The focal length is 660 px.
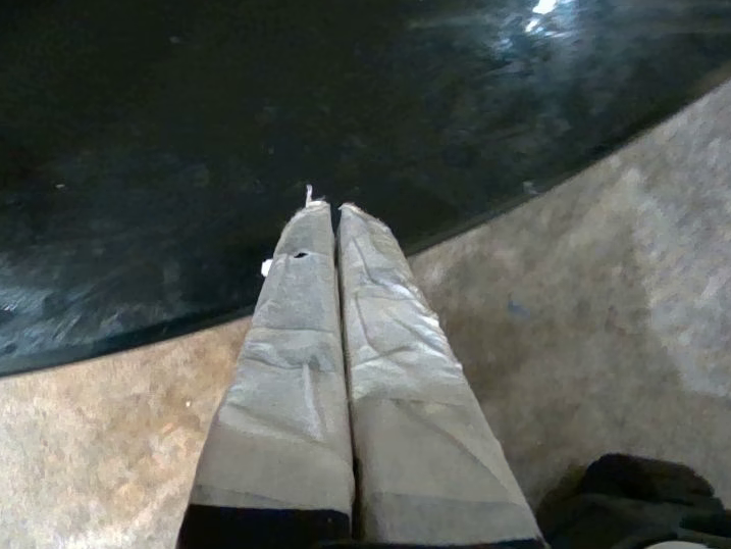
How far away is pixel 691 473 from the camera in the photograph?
1.814 ft

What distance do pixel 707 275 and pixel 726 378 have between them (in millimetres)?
96

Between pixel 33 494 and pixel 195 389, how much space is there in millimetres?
169

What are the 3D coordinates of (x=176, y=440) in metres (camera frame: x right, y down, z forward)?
(-0.168, 0.147, 0.567)

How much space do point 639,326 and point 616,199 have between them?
0.118 m

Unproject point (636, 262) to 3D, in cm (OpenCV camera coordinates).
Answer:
(24.4, -1.1, 64.4)

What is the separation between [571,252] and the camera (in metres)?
0.633

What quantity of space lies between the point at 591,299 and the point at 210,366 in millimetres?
351

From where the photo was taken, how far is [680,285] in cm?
65.1

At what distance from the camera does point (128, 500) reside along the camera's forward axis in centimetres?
55.9

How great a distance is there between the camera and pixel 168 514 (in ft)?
1.856

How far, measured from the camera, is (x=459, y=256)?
620 mm

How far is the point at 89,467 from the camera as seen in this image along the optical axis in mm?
553

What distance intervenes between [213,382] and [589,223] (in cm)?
37.1

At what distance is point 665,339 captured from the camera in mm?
648

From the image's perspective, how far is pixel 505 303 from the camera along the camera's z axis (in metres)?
0.621

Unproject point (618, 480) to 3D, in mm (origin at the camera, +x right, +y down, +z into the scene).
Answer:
(199, 165, 565)
